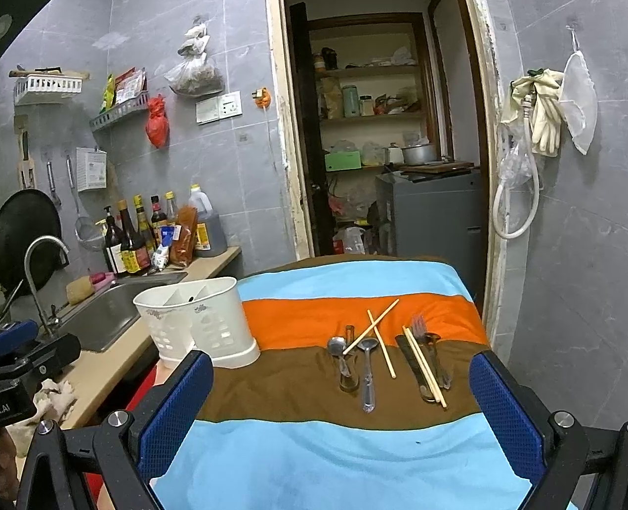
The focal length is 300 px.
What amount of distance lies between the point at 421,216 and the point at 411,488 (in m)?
1.24

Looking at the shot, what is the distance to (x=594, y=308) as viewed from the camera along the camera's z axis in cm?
53.2

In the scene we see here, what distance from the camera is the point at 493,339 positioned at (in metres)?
1.08

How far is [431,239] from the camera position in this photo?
135.1 cm

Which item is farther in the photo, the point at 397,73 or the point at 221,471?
the point at 397,73

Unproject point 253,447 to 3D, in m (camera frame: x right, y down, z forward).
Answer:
(-0.070, 0.209, 0.280)

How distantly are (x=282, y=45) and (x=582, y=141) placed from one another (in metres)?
0.93

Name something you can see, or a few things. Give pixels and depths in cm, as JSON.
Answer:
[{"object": "metal fork", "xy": [423, 332], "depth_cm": 45.3}, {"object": "pale wooden chopstick", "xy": [368, 329], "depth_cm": 46.6}, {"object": "white caddy", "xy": [197, 323], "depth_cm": 41.1}, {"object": "striped cloth", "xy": [336, 466], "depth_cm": 24.5}]

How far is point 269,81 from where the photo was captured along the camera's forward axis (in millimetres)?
886

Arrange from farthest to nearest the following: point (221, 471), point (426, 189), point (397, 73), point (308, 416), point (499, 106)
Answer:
1. point (397, 73)
2. point (426, 189)
3. point (499, 106)
4. point (308, 416)
5. point (221, 471)

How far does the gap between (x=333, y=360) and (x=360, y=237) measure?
5.276ft

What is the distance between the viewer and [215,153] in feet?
3.24

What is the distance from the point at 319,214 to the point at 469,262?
89.9 centimetres

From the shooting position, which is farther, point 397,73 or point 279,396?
point 397,73

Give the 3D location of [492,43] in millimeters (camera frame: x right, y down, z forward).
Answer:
(586, -735, 713)

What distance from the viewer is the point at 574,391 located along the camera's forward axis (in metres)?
0.58

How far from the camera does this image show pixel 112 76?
85.9 cm

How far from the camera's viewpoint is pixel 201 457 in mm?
268
